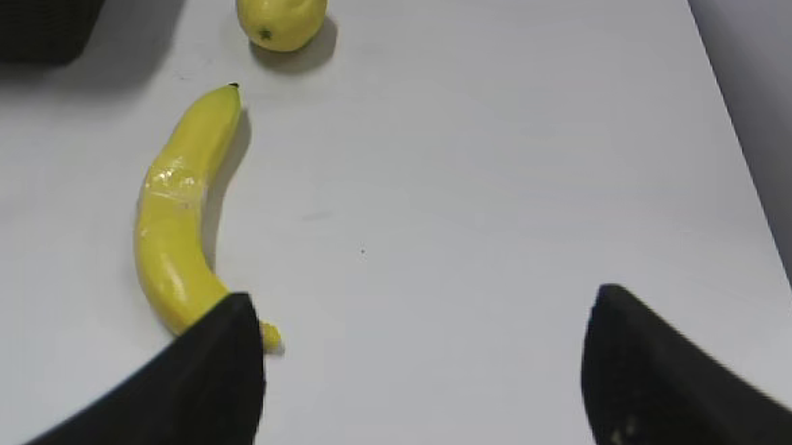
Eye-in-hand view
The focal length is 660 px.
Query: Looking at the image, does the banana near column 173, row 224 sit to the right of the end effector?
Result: no
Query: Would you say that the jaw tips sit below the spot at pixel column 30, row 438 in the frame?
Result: no
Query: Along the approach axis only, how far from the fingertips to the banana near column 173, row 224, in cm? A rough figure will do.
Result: 23 centimetres
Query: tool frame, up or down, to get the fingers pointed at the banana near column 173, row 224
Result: down
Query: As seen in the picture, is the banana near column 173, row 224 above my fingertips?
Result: yes
